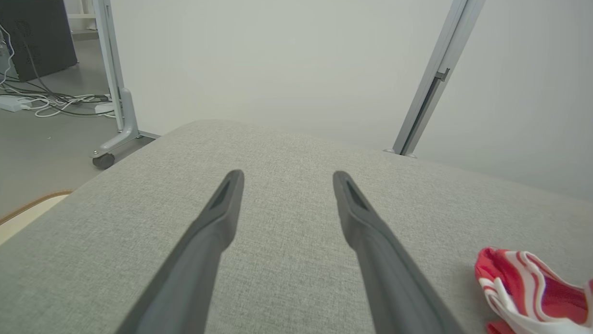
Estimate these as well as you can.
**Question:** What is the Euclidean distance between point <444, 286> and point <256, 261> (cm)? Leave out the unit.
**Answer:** 17.5

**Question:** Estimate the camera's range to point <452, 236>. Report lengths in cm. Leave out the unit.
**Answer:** 27.5

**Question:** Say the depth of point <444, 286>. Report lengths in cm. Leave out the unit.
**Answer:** 22.0

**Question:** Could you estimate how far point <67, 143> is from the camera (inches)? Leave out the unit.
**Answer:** 39.9

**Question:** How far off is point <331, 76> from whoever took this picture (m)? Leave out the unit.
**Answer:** 0.715

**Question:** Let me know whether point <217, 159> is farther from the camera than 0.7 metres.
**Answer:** No.

